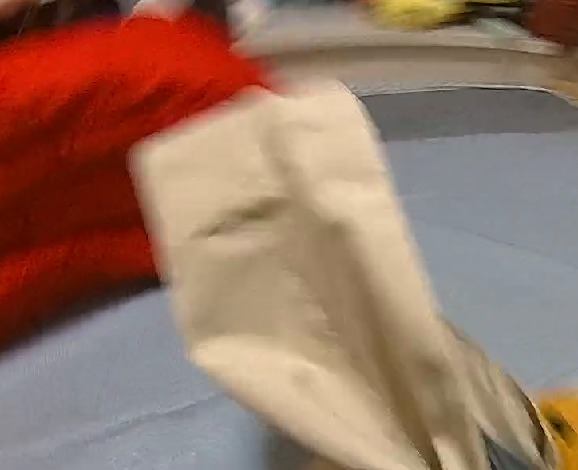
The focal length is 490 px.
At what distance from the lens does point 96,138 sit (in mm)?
387

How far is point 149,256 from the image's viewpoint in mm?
480

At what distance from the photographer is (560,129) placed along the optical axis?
88.7cm

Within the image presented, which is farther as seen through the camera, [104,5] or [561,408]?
[104,5]

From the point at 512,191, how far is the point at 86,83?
1.809 ft

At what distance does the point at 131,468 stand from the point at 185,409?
0.211ft

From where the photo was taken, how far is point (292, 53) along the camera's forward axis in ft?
3.111

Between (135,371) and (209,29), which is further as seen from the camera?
(209,29)

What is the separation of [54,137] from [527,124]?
848mm

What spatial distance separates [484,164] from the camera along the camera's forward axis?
2.361 feet

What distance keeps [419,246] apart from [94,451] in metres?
0.382

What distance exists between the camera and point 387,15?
0.994m

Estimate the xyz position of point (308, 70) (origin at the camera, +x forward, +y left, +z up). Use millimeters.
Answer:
(974, -23, 338)

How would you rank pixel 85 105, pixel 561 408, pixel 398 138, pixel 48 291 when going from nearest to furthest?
pixel 561 408 → pixel 85 105 → pixel 48 291 → pixel 398 138

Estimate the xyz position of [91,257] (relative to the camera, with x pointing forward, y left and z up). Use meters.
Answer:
(0.454, 0.194, -0.011)

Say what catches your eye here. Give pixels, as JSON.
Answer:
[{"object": "jacket hood", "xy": [298, 271]}]

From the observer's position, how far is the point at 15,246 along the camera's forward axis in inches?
16.25

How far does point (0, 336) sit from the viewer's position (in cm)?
44.1
